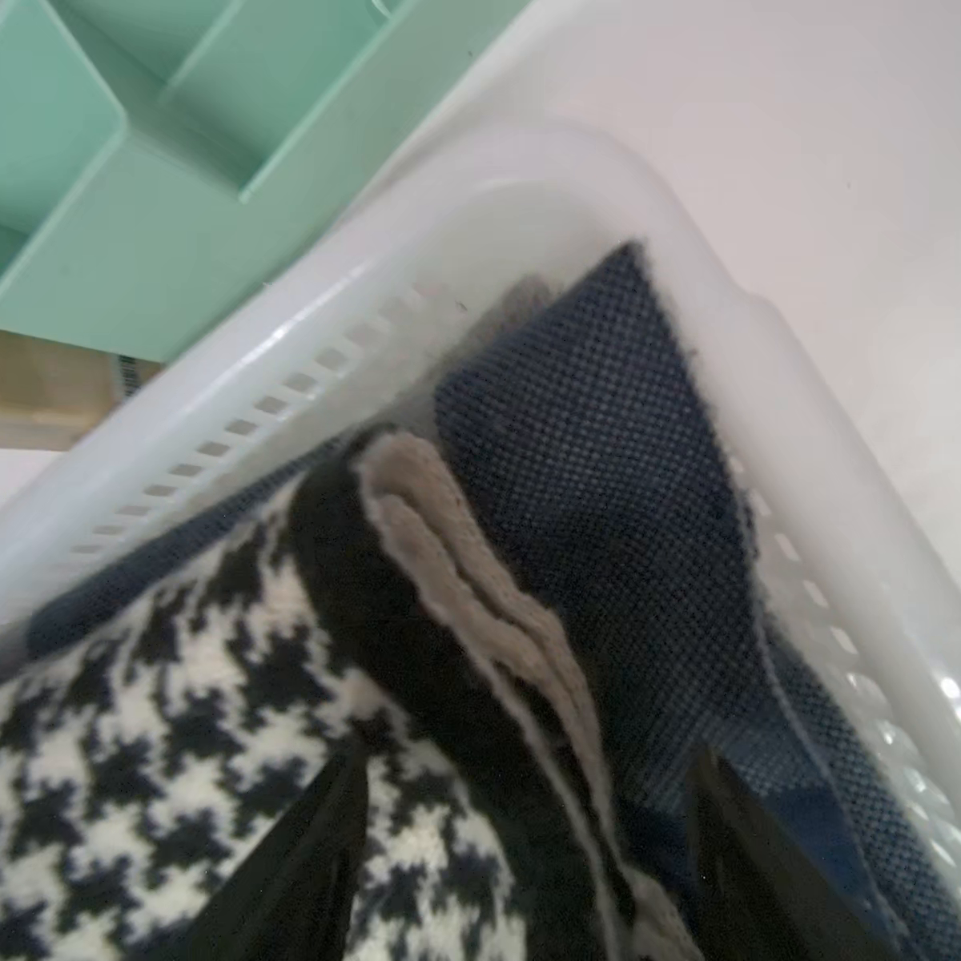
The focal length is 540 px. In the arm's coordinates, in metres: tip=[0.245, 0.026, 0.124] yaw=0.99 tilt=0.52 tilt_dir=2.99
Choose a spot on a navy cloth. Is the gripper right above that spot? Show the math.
Navy cloth: pixel (598, 467)
Going straight down, the gripper lands at: (528, 772)
Error right in the image ≈ 0.011 m
Error up in the image ≈ 0.053 m
Image right, in the arm's axes = (cos(yaw), sin(yaw)) = (cos(0.99), sin(0.99)) = (0.549, 0.836)
Image up, in the arm's axes = (-sin(yaw), cos(yaw)) = (-0.836, 0.549)
Move = error right · image right + error up · image up = 0.011 · (0.549, 0.836) + 0.053 · (-0.836, 0.549) = (-0.038, 0.038) m
Goal = tip + move = (0.245, 0.026) + (-0.038, 0.038) = (0.207, 0.064) m
Length of the move = √((-0.038)² + 0.038²) = 0.054 m
Lined up (within 0.02 m)? 0.054 ≥ 0.02, so no
